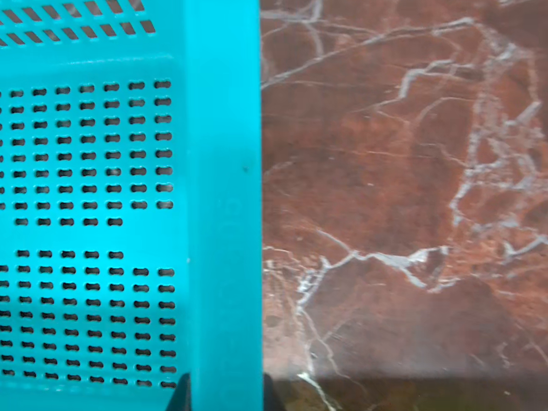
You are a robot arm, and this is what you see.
> Which is farther from the spot the photo was taken from, the surface at column 99, row 309 or the empty blue basket at column 225, row 179?
the surface at column 99, row 309
> Estimate the camera's range to the surface at column 514, row 231. Answer in centimetres.
approx. 17.5 cm
> Determine whether the surface at column 49, row 128 is positioned at a distance of less than 10 cm from the camera. Reply YES or NO.
NO
> Along the viewing direction, how far away is the surface at column 328, row 90? Answer in centimetres.
approx. 17.2 cm
> How far does the surface at column 4, row 386 lie from the point of view of this shot? Answer in centimetres.
approx. 15.7 cm
> what is distance of the surface at column 395, row 260 to the camera
Answer in centimetres.
approx. 17.5 cm
> Give the 3D distance separating the empty blue basket at column 225, row 179 and the surface at column 28, row 151. Answer in centimetres.
approx. 15.7 cm
> What's the z-distance of the surface at column 28, row 151 from the camera? Answer in centimetres.
approx. 15.6 cm
